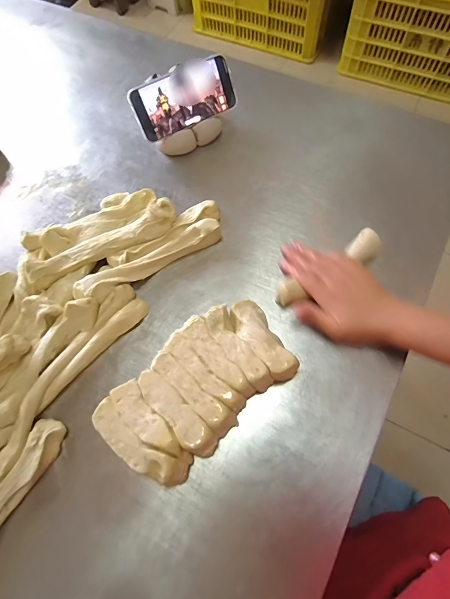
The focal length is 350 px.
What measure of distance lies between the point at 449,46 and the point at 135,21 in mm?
1495

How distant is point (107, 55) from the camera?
2.196 feet

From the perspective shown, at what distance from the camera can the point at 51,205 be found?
538mm

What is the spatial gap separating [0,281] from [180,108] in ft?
1.161

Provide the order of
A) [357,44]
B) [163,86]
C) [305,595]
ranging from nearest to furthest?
1. [305,595]
2. [163,86]
3. [357,44]

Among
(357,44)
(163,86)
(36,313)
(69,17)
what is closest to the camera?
(36,313)

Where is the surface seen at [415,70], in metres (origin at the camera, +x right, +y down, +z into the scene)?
(0.798, -0.959, 1.474)

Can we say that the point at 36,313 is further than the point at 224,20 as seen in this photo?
No

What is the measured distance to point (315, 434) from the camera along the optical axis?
1.328ft

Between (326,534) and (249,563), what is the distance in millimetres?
86

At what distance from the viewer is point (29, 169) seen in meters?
0.572

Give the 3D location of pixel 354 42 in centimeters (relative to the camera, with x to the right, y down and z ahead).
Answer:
(53.8, -106.7, 146.5)

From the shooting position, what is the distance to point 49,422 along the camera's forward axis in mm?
411

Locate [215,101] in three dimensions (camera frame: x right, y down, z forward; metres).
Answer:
(-0.015, -0.307, 0.546)

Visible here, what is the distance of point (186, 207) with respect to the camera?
522mm

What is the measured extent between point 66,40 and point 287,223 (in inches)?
23.42

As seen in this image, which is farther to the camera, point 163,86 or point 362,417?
point 163,86

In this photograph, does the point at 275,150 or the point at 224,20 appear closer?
the point at 275,150

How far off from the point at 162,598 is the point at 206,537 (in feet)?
0.226

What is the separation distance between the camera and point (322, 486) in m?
0.387

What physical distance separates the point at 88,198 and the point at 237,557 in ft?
1.666

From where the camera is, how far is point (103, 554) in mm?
377

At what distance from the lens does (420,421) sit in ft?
3.387
